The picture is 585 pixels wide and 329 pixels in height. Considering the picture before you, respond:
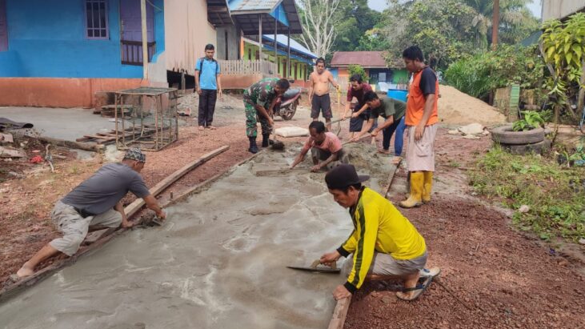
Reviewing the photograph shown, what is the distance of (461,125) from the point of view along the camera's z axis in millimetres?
13017

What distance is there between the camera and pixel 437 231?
169 inches

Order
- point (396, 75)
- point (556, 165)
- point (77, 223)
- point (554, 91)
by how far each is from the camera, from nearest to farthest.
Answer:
point (77, 223) < point (556, 165) < point (554, 91) < point (396, 75)

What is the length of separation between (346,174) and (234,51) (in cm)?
1834

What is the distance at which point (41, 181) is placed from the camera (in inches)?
230

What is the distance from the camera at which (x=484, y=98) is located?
1585 cm

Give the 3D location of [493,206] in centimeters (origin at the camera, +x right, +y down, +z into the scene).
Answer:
(228, 47, 519)

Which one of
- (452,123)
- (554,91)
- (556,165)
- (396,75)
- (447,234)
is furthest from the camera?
(396,75)

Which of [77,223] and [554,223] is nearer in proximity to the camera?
[77,223]

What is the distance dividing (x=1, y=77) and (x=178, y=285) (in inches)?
482

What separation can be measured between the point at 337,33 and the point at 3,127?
35.4 m

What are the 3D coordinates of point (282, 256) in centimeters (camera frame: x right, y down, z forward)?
(-8, 74, 365)

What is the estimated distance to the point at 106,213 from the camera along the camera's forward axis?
3.87 m

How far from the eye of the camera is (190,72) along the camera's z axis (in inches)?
607

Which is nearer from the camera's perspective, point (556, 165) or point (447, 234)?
point (447, 234)

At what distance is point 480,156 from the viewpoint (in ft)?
25.9

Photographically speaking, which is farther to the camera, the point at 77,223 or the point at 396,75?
the point at 396,75

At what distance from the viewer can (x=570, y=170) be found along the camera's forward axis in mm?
6554

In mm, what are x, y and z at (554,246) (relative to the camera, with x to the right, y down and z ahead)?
(2293, 714, 4011)

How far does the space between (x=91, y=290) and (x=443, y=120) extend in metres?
12.3

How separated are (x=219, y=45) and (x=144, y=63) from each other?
24.6 ft

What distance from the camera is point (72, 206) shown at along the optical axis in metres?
3.58

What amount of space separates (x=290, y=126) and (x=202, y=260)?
298 inches
